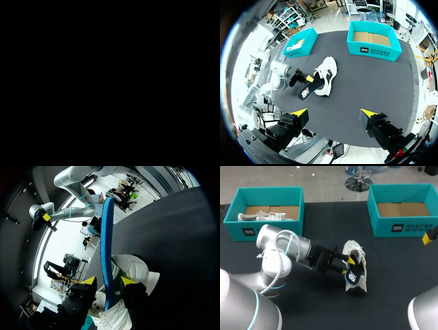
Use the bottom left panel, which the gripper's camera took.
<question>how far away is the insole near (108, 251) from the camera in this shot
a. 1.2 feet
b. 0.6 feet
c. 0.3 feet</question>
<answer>c</answer>
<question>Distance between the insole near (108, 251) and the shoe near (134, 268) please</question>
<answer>0.2 feet</answer>
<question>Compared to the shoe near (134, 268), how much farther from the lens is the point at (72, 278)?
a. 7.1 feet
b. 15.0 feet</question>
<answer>a</answer>
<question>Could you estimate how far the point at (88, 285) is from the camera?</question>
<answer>0.3 feet</answer>
